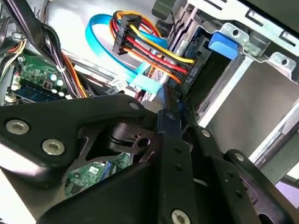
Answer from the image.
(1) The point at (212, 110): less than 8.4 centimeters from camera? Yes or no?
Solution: no
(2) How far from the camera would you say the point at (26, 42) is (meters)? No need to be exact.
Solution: 0.29 meters
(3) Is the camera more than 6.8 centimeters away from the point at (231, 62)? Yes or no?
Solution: yes
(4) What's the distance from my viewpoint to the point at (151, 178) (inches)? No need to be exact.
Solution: 3 inches
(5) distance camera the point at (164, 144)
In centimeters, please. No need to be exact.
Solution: 9 centimeters
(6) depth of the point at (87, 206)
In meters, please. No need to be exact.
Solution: 0.07 meters
